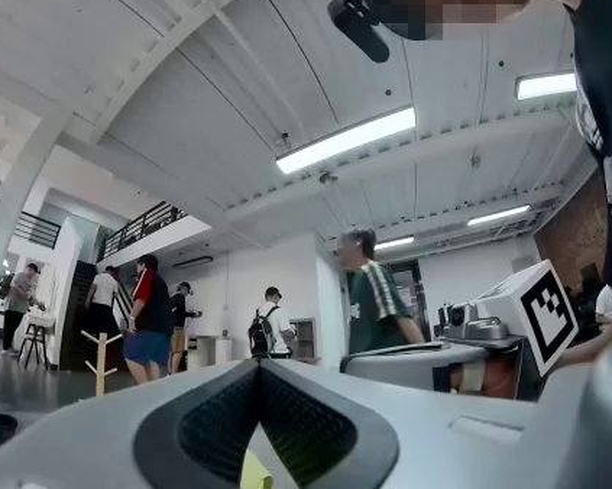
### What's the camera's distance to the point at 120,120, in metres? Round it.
Roughly 1.56 m

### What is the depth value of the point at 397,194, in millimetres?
Roughly 3500 mm

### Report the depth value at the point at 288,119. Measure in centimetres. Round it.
Roughly 205 cm

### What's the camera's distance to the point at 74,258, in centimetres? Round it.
Roughly 236 cm

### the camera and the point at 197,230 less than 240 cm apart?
No

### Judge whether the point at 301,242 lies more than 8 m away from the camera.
No

